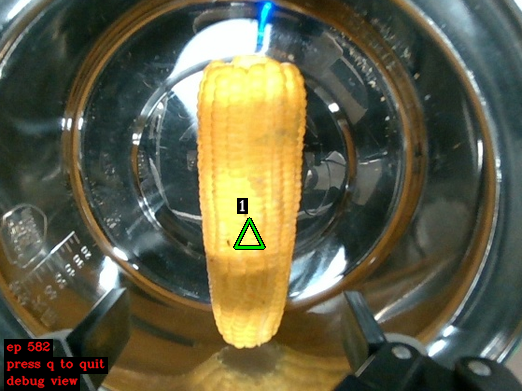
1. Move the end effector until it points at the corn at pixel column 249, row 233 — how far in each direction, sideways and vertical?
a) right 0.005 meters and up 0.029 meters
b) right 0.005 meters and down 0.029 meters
a
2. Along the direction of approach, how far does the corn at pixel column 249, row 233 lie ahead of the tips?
0.005 meters.
